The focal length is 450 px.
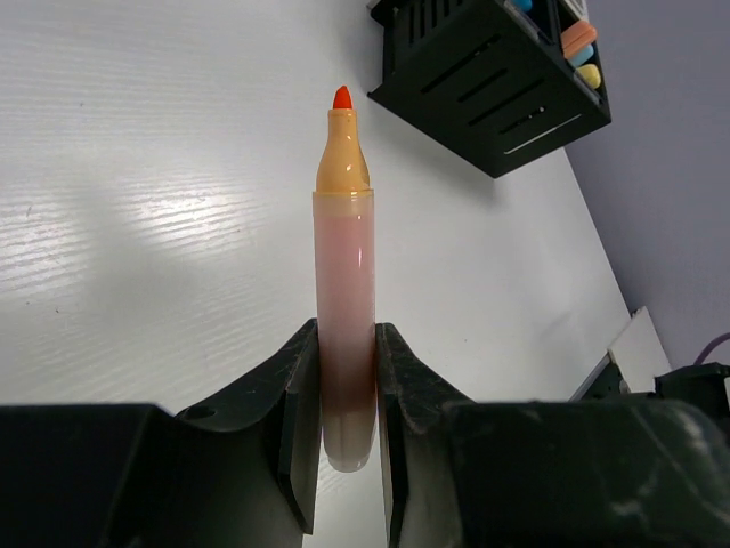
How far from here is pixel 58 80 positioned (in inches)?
8.84

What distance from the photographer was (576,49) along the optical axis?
407 millimetres

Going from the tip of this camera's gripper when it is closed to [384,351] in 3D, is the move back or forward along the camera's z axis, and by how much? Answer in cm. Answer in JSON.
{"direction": "back", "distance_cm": 3.7}

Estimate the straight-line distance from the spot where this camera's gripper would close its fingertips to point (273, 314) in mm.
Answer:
133

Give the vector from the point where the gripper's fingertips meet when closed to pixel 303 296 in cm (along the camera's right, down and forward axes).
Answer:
(-3.6, -0.6, 14.1)

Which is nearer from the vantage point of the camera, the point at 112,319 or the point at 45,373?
the point at 45,373

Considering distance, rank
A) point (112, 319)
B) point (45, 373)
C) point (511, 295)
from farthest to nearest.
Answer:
point (511, 295)
point (112, 319)
point (45, 373)

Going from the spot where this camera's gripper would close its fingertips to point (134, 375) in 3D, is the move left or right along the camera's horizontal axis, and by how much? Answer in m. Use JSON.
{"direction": "left", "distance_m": 0.107}

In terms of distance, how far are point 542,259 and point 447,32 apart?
29.5 cm

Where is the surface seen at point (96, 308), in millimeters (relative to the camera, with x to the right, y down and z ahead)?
(-129, 13, 209)

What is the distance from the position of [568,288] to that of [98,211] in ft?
1.683

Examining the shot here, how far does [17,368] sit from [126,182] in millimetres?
103

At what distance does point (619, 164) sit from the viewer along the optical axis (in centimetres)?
68.6

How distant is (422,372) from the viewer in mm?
97

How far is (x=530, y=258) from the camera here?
20.08 inches

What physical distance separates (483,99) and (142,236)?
29.8cm

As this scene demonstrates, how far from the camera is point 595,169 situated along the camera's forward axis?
712mm

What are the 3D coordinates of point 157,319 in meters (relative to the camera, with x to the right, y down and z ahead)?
(-0.107, 0.020, 0.227)

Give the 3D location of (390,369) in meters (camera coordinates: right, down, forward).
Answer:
(0.005, 0.020, 0.100)

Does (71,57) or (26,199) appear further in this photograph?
(71,57)

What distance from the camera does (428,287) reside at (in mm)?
377

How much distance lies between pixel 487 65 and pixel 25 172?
31.6 centimetres

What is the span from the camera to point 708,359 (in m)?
0.673

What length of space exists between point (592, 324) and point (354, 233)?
55.0 cm

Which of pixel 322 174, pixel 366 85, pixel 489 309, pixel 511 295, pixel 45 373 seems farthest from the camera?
pixel 511 295

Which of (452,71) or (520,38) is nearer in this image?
(520,38)

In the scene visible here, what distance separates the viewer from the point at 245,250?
0.888 ft
